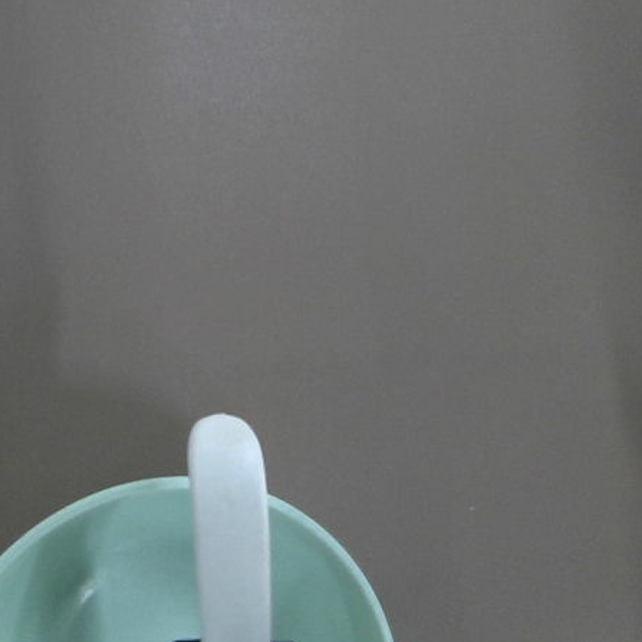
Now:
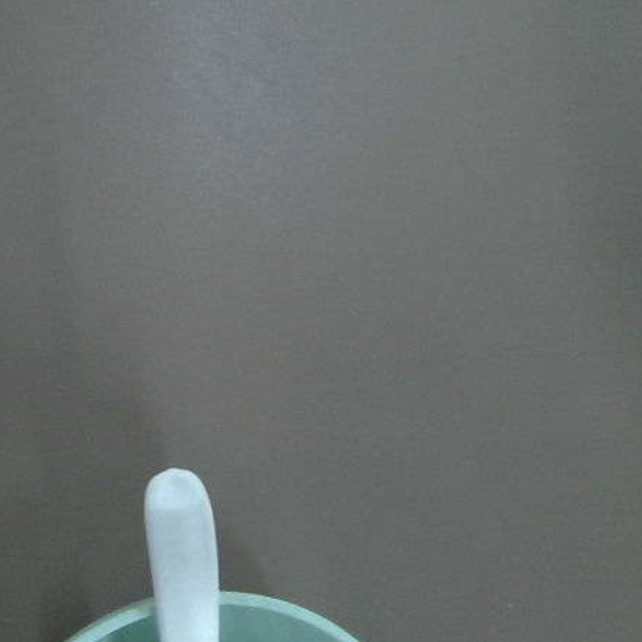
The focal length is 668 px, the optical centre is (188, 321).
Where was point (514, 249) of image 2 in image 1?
[492, 162]
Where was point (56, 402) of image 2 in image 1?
[31, 304]
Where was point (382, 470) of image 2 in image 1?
[353, 376]
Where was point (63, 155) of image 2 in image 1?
[37, 54]
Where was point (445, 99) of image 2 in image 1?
[429, 7]
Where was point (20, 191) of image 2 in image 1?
out of view
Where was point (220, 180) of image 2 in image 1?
[197, 84]
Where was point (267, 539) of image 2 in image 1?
hidden
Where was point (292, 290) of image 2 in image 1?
[268, 198]
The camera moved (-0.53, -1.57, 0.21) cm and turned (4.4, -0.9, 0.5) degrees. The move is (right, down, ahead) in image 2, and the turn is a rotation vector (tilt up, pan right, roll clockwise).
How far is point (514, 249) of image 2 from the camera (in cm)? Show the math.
In image 1: (492, 162)
Lens distortion: small
Corrected for the turn = (492, 162) rotated by (-4.4, 0.9, -0.5) degrees = (499, 212)
Disparity in y = 212 - 249 = -37 px
Pixels from centre = 212 - 321 = -109 px
Depth = (focal length * move down - pixels from centre * move ahead) / disparity = (668 * (-1.57) - (-109) * 0.21) / (-37) = (-1048.76 - (-22.89)) / (-37) = -1025.87 / (-37) = 27.7 cm
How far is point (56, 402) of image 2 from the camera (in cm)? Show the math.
In image 1: (31, 304)
Lens distortion: small
Corrected for the turn = (31, 304) rotated by (-4.4, 0.9, -0.5) degrees = (42, 357)
Disparity in y = 357 - 402 = -45 px
Pixels from centre = 357 - 321 = 36 px
Depth = (focal length * move down - pixels from centre * move ahead) / disparity = (668 * (-1.57) - 36 * 0.21) / (-45) = (-1048.76 - 7.56) / (-45) = -1056.32 / (-45) = 23.5 cm
